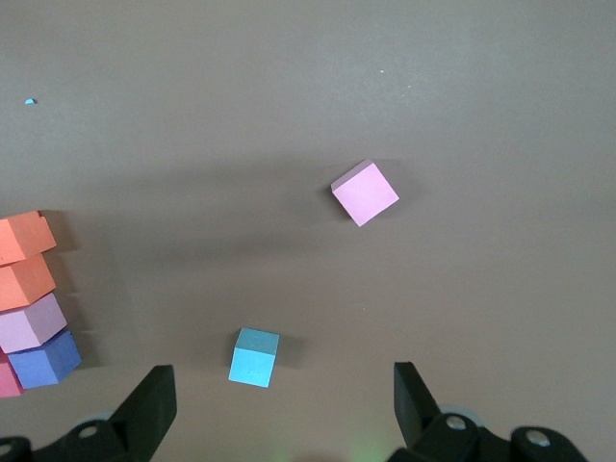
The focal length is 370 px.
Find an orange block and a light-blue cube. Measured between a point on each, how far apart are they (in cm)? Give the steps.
Orange block: pixel (26, 279), depth ≈ 53.7 cm
Light-blue cube: pixel (255, 350), depth ≈ 54.8 cm
Difference in the image plane ≈ 34.9 cm
Depth difference = 54.8 - 53.7 = 1.1 cm
Total distance = sqrt(difference in the image plane^2 + depth difference^2) = sqrt(34.9^2 + 1.1^2) = 34.9 cm
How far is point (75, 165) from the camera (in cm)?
53.2
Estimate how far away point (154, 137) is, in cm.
51.8
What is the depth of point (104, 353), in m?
0.619
